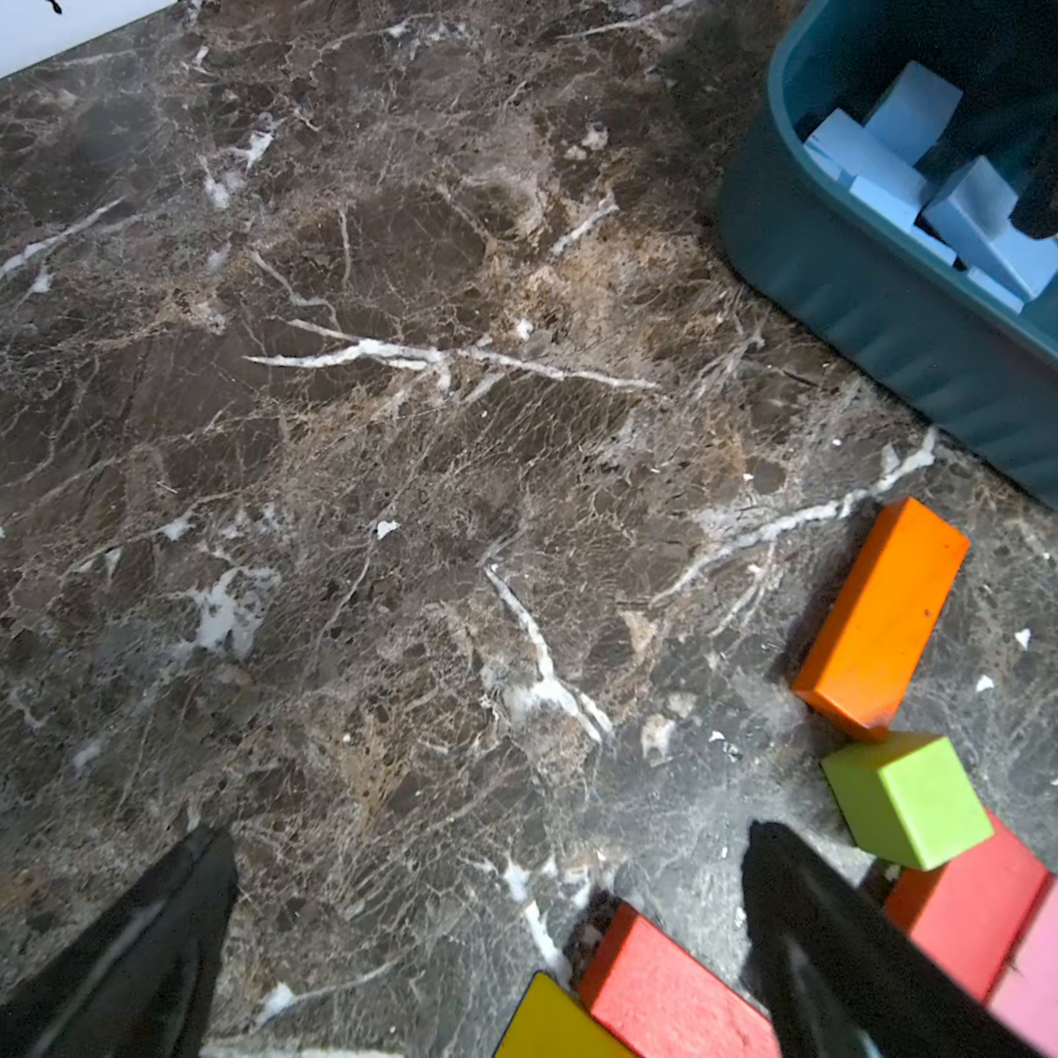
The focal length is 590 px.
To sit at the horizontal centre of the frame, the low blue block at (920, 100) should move left.
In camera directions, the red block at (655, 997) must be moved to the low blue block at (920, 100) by 15.2 cm right, 31.5 cm up and 9.7 cm forward.
